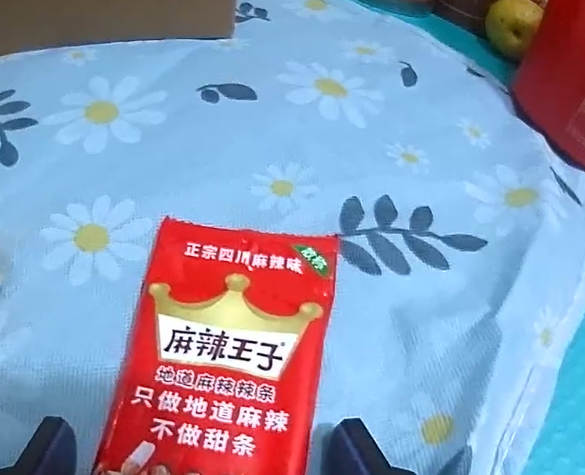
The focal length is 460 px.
The spot at pixel (472, 300) is it farther from camera than the spot at pixel (63, 462)?
(A) No
(B) Yes
B
When you look at this picture and think about how far things are from the camera, which would you say is nearer, the spot at pixel (331, 307) or the spot at pixel (41, 160)?
(A) the spot at pixel (331, 307)
(B) the spot at pixel (41, 160)
A
If you measured straight from the spot at pixel (472, 300) to the spot at pixel (224, 28) with a ruler, what would you get?
(A) 16.0 in
(B) 7.6 in
(C) 3.6 in
B
What depth would a depth sensor at the camera report for the spot at pixel (292, 378)?
(A) 2.9 in
(B) 7.4 in
(C) 4.6 in
(D) 1.8 in
C
Distance, the spot at pixel (307, 378) to the spot at pixel (63, 462)?
(A) 2.6 in
(B) 4.4 in
A
what depth is the spot at pixel (224, 28) at
(A) 16.6 in
(B) 50.0 in
(C) 28.8 in
(D) 9.6 in
D
Distance, the spot at pixel (331, 307) to the spot at pixel (292, 378)?
(A) 2.1 in
(B) 3.4 in
(C) 5.4 in
(D) 1.3 in
D
Camera distance of the spot at pixel (307, 378)?
(A) 4.6 in
(B) 7.8 in
A
